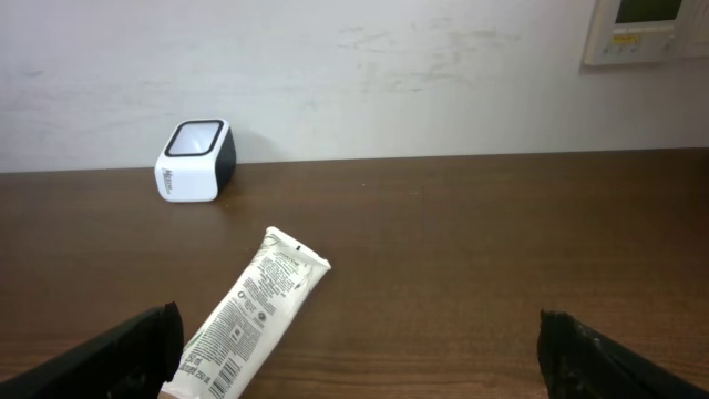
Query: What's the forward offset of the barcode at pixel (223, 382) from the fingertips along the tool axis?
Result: 9.2 centimeters.
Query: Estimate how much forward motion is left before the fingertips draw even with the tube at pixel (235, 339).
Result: 12.0 centimeters.
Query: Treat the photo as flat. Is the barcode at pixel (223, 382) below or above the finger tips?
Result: Below.
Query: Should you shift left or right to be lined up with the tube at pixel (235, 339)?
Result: Left.
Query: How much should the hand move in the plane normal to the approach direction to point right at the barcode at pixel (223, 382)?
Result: Left by 8.5 centimeters / down by 13.8 centimeters.
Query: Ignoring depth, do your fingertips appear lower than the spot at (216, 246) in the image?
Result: Yes.
